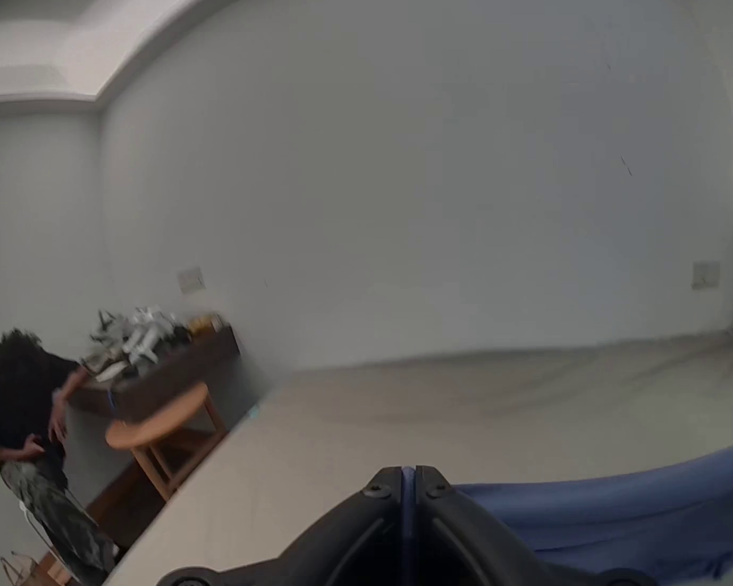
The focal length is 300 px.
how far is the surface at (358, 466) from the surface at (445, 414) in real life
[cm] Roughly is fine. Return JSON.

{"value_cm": 27}

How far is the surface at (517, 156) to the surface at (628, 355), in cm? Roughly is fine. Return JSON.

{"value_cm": 76}

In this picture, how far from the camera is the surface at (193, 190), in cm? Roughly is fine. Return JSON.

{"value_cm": 119}

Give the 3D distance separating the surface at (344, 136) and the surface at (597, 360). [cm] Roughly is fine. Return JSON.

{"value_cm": 113}

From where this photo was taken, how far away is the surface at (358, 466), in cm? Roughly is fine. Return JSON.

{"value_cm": 61}

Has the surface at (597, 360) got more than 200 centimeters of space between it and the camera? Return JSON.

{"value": false}

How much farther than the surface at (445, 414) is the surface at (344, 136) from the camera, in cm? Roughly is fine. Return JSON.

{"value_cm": 25}

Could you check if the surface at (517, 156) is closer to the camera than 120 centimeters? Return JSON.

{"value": true}

